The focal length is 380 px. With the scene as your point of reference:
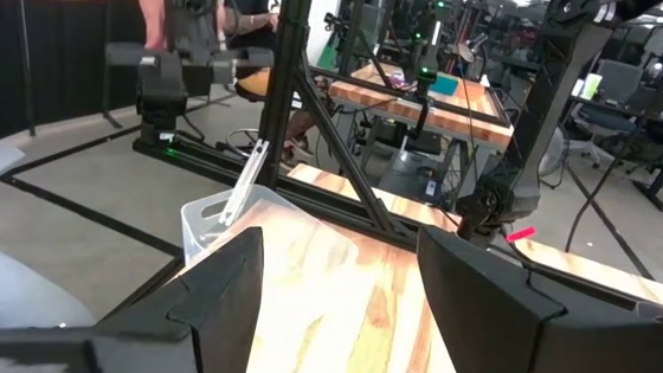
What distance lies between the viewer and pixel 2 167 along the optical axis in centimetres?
67.7

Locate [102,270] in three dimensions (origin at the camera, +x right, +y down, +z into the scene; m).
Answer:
(-0.941, 0.345, 1.531)

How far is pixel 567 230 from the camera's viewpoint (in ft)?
9.389

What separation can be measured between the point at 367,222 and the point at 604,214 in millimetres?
3394

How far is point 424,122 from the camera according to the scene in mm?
1532

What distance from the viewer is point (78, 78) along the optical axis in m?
2.567

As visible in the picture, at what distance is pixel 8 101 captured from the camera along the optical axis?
2170 millimetres

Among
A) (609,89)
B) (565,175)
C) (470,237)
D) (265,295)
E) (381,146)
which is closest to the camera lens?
(265,295)

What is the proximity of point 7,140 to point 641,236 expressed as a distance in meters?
4.460

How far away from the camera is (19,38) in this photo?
210.0 cm

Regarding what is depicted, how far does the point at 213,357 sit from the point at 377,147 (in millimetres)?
3178

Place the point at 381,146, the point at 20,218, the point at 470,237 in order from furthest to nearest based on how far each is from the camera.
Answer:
the point at 381,146 → the point at 20,218 → the point at 470,237

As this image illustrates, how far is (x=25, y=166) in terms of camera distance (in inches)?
80.88

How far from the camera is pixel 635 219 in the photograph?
333.9 centimetres

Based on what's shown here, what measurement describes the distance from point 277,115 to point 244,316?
0.550m

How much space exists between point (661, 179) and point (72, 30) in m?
5.186

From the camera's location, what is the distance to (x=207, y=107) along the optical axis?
3.515 metres

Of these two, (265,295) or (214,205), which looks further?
(214,205)

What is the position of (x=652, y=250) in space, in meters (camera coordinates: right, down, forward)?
(2.301, 0.458, 2.861)

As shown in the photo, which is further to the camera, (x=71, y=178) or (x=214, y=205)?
(x=71, y=178)

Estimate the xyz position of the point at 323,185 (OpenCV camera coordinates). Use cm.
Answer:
(-1.7, -0.3, 77.4)

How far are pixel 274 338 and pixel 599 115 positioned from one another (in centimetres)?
444.5

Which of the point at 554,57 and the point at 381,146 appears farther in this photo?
the point at 381,146
